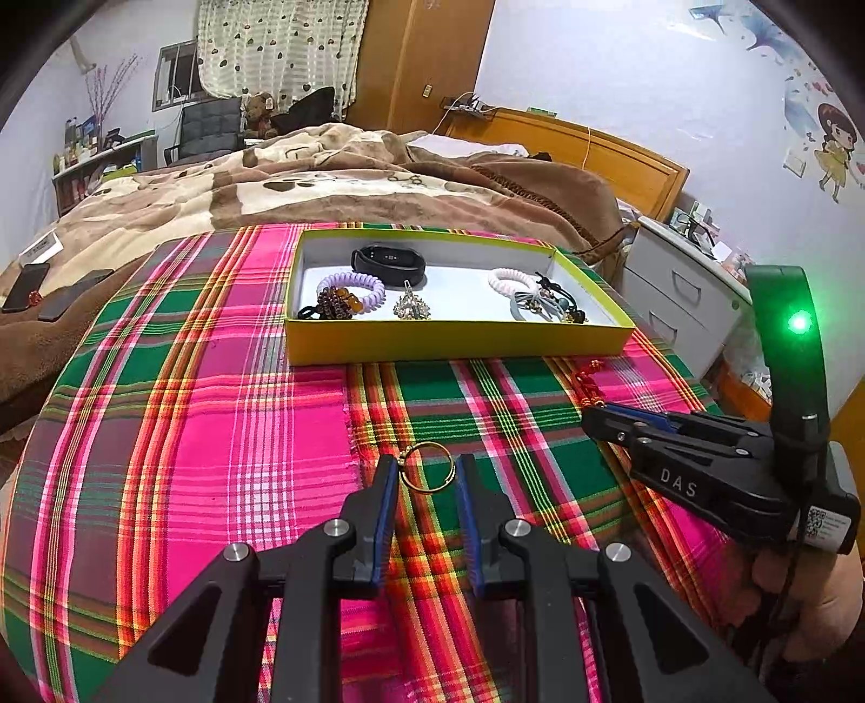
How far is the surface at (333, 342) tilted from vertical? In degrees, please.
2

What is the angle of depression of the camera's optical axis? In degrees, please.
39

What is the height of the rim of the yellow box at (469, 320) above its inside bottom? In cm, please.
3.0

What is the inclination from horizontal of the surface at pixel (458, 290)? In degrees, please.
1

